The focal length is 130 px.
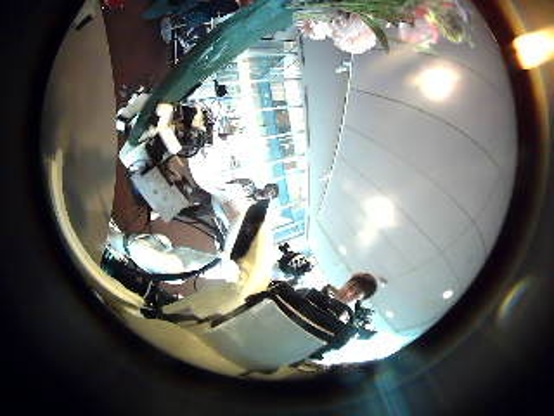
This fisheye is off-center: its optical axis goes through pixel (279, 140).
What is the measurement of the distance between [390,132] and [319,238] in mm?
3619

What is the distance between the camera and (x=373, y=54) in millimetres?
1149

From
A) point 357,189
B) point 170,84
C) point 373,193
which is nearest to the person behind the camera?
point 170,84

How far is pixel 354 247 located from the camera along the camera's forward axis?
1.848 m

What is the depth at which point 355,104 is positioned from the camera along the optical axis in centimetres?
163.6

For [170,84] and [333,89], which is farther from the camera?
[333,89]

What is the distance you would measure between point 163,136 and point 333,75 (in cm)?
236.5

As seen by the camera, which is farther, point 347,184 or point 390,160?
point 347,184

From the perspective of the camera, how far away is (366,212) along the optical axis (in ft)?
5.328

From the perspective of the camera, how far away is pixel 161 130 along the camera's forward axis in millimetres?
113

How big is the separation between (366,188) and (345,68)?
176.1 cm

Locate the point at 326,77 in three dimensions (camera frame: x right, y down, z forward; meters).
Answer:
(0.842, -1.141, 2.118)

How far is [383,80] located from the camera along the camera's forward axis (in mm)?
1134

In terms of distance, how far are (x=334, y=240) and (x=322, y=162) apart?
1.951 m

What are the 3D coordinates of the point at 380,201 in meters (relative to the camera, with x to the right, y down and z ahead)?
(1.362, 0.821, 1.381)

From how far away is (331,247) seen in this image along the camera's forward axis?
2.622m

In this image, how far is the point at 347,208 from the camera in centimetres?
206.6

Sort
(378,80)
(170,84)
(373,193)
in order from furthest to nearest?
(373,193) > (378,80) > (170,84)

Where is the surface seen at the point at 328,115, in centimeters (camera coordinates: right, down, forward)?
(89.7, -47.4, 229.6)

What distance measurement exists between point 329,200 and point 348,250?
1217 mm

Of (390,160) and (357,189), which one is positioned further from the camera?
(357,189)

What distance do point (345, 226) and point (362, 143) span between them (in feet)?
5.706

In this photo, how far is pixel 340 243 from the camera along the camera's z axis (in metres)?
2.277
